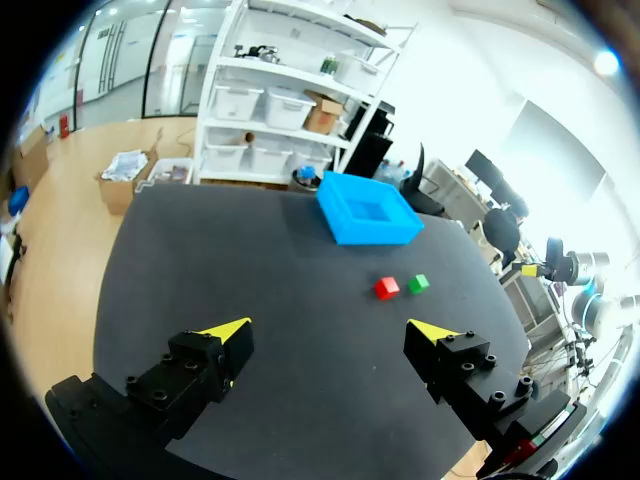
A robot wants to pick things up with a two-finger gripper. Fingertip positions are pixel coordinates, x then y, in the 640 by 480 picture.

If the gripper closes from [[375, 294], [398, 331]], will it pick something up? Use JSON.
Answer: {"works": false, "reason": "finger_hits_object"}

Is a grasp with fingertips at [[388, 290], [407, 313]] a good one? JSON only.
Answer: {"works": false, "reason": "finger_hits_object"}

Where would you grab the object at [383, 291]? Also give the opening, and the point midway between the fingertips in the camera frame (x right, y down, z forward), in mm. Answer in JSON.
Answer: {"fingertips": [[374, 278], [394, 302]], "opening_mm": 60, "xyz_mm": [105, 87, 385]}

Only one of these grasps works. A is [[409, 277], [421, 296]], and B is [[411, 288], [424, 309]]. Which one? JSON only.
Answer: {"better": "A", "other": "finger_hits_object"}

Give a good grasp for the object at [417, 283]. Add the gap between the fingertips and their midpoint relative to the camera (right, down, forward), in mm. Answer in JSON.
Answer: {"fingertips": [[403, 274], [425, 299]], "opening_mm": 78, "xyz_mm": [187, 93, 430]}

